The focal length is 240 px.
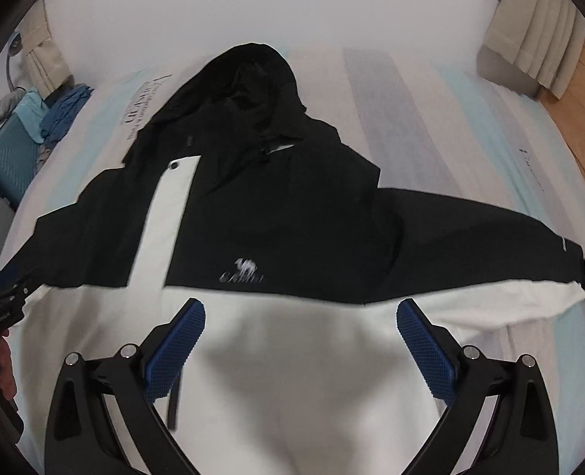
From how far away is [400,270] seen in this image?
0.23m

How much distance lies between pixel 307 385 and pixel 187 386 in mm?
113

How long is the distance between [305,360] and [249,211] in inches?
6.76

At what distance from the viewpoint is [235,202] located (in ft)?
0.91

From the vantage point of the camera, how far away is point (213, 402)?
0.562 ft

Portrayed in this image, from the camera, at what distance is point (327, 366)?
0.615ft

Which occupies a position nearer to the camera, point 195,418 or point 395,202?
point 195,418

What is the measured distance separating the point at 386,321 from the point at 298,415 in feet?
0.38

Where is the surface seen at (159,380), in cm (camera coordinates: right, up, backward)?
(-4.8, -5.0, -6.3)

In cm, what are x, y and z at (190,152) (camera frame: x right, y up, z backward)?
(-16.0, 13.1, -33.0)

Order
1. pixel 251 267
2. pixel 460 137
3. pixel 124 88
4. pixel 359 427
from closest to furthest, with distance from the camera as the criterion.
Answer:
pixel 359 427 < pixel 251 267 < pixel 460 137 < pixel 124 88

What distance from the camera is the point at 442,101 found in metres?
0.42

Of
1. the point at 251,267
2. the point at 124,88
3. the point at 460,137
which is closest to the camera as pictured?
the point at 251,267

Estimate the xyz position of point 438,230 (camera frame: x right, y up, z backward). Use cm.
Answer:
(17.0, 0.8, -24.4)

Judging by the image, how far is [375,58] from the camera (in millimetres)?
499

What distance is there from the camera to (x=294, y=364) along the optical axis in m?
0.19

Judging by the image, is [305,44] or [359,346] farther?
[305,44]

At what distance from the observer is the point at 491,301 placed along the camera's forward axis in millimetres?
198

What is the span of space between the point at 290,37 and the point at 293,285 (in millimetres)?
739

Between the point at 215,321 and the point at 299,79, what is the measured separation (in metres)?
0.49

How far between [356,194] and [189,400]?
0.28m

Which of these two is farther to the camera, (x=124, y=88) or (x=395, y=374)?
(x=124, y=88)

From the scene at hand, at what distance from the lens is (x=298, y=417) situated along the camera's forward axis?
6.47 inches
